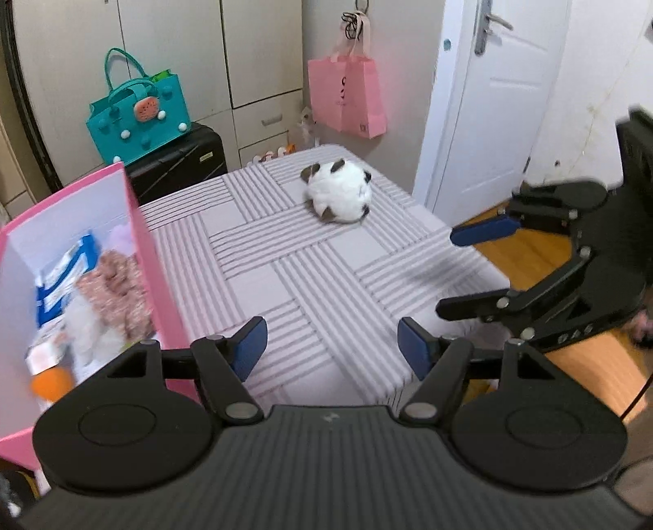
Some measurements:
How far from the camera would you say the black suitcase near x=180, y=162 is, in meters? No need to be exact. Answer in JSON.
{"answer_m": 0.79}

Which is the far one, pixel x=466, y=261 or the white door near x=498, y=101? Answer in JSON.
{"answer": "white door near x=498, y=101"}

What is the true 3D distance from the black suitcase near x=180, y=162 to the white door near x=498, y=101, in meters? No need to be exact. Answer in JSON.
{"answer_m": 1.10}

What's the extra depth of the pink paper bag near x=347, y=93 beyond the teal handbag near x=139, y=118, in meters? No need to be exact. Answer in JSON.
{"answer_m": 0.26}

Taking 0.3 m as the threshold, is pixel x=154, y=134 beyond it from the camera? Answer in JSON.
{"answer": true}

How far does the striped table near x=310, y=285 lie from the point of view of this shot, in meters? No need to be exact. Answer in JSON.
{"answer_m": 0.32}

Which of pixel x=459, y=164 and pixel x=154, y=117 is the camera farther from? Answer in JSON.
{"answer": "pixel x=459, y=164"}

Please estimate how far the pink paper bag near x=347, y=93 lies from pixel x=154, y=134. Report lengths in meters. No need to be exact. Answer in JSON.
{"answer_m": 0.62}

